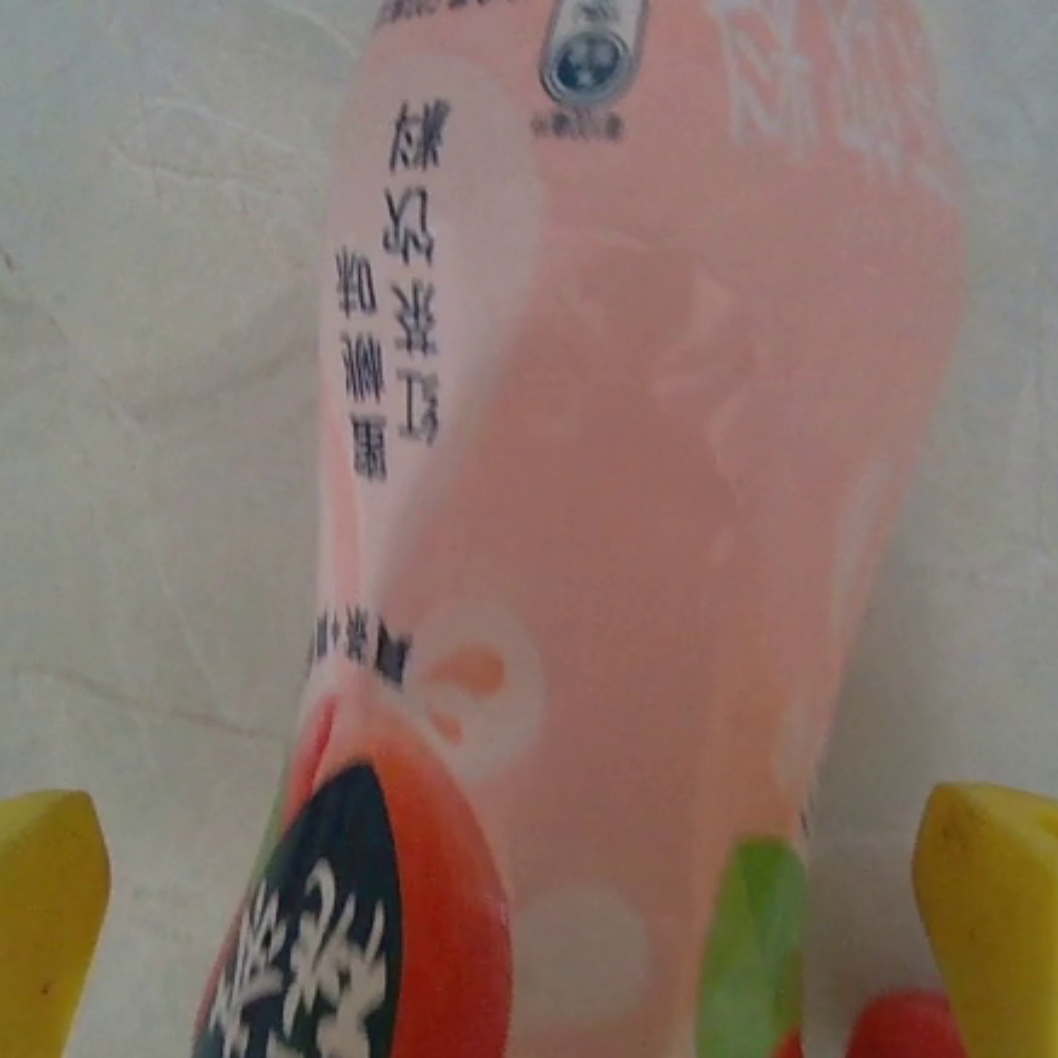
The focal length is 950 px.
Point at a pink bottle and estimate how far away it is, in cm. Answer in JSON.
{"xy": [637, 502], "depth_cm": 7.5}
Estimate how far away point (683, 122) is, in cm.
7.1
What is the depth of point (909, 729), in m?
0.130
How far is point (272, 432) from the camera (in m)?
0.141
